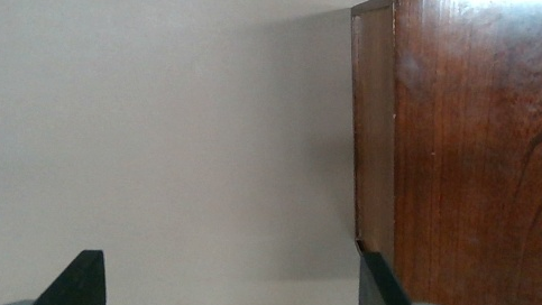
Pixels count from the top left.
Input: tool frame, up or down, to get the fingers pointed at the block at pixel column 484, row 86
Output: Up
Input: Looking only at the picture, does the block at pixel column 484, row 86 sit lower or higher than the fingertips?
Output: Higher
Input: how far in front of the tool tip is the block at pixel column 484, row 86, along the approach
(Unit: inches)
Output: 9.5 inches
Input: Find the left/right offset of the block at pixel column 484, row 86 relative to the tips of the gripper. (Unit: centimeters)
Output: Right: 21.7 centimeters
